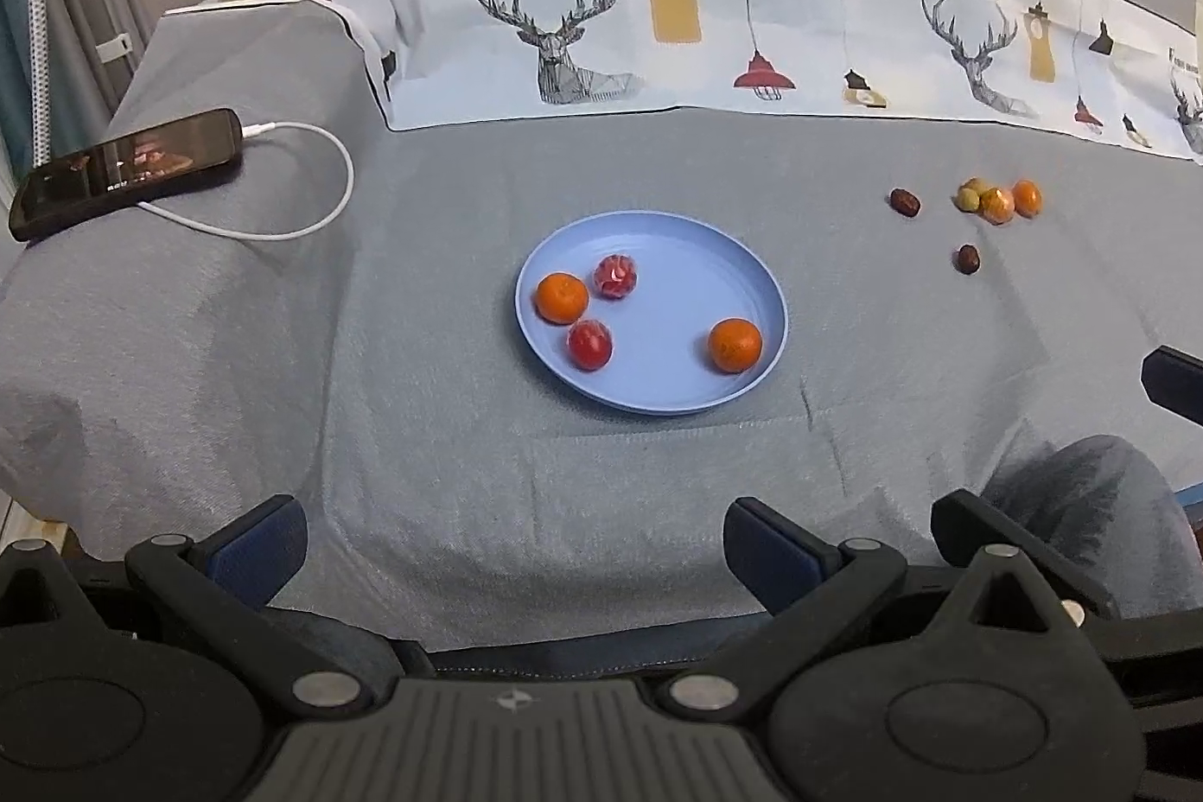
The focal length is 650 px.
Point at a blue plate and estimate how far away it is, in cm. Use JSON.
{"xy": [711, 396], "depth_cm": 42.8}
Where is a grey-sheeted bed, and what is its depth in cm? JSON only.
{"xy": [451, 461], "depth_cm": 41.0}
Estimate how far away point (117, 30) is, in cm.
71.6
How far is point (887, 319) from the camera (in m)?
0.467
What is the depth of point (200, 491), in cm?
26.5
